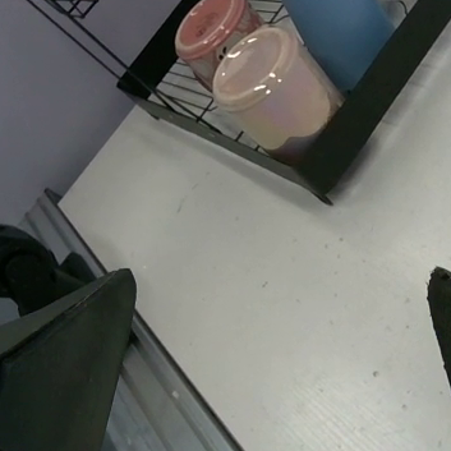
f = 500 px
### Coming at the blue cup at pixel 343,24 from the side nearest the gripper: is that from the right or left in the image?
left

### Which horizontal direction in the camera image points from the pink cup at pixel 224,18 toward the blue cup at pixel 343,24: left or right?
right

